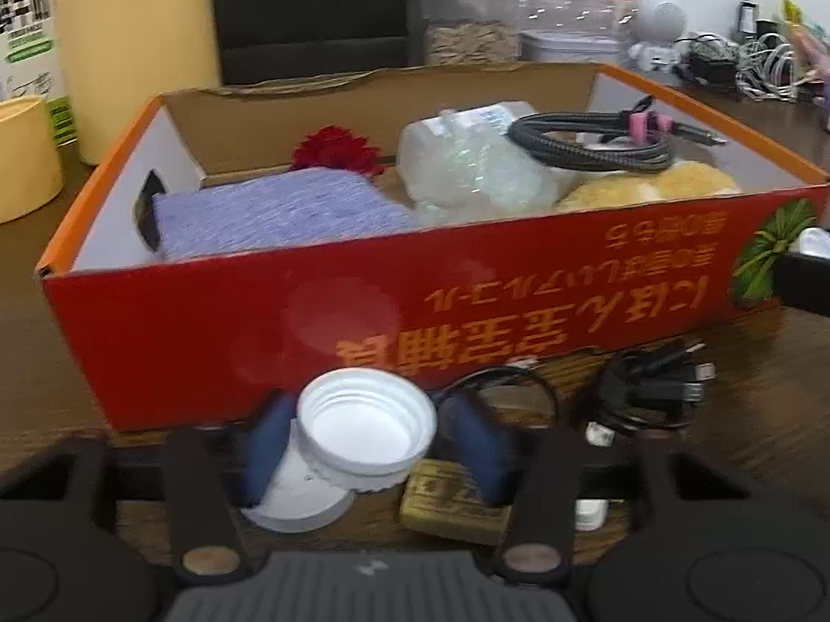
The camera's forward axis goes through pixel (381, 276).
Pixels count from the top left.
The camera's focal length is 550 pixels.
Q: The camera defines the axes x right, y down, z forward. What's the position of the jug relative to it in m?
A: -0.186, -0.188, 0.358
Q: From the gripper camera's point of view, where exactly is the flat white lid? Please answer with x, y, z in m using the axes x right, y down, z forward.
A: -0.020, 0.069, 0.151
